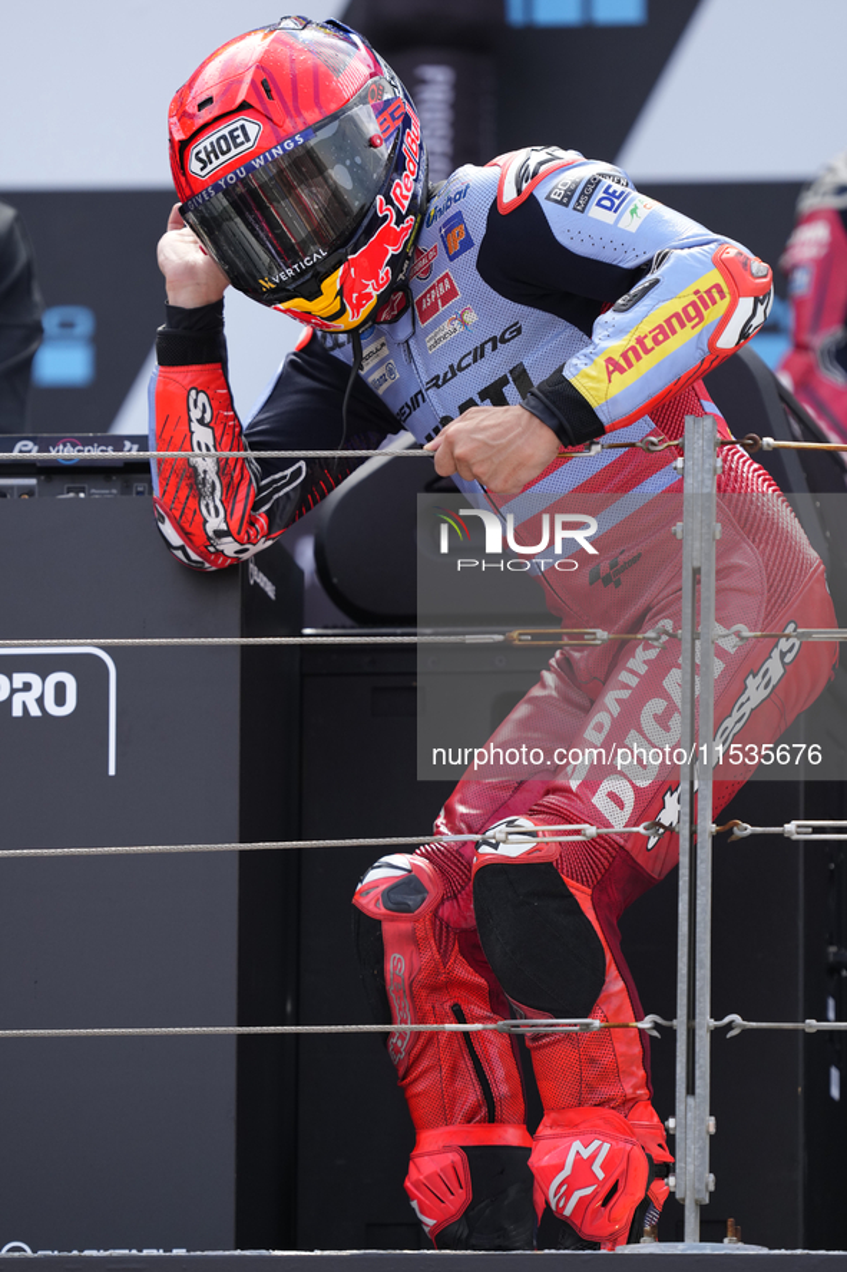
The depth at the dark tinted visor is 1.99 m.
The metal barrier post lies at roughly 1.76 m from the camera.
Between the racing helmet at (300, 169) and the metal barrier post at (698, 841), the distance is 0.76 m.
